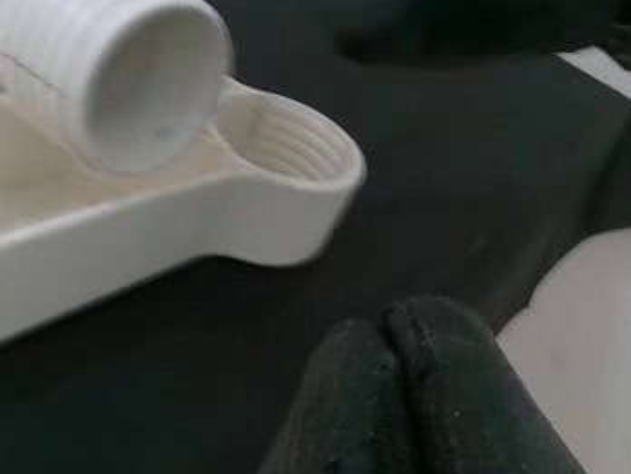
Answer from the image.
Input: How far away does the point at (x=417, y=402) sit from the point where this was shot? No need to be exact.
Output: The point at (x=417, y=402) sits about 7 cm away.
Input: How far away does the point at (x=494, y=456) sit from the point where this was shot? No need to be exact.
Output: The point at (x=494, y=456) sits about 6 cm away.
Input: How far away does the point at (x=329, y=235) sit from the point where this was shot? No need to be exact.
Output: The point at (x=329, y=235) sits about 26 cm away.
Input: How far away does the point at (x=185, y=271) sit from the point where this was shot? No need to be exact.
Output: The point at (x=185, y=271) sits about 23 cm away.
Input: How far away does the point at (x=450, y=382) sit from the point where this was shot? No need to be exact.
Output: The point at (x=450, y=382) sits about 7 cm away.
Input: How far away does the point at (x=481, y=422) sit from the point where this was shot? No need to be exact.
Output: The point at (x=481, y=422) sits about 7 cm away.
